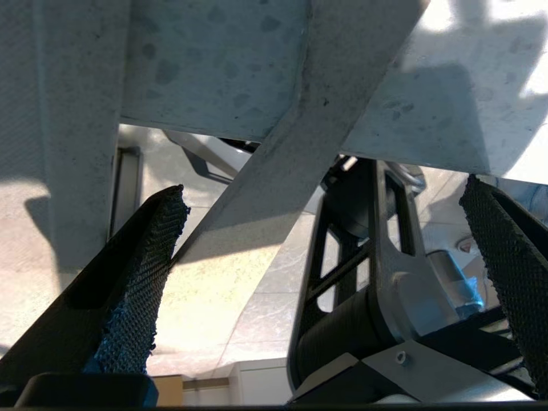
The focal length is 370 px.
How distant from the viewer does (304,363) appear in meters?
0.41

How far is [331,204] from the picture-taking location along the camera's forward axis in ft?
2.09

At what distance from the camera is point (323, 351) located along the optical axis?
0.40m

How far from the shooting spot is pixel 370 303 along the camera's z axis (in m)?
0.38

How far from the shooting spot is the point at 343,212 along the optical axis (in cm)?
63.1

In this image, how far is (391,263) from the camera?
1.371 feet

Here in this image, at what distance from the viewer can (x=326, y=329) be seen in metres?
0.41

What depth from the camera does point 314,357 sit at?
401mm

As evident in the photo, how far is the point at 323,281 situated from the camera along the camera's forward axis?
0.52 metres
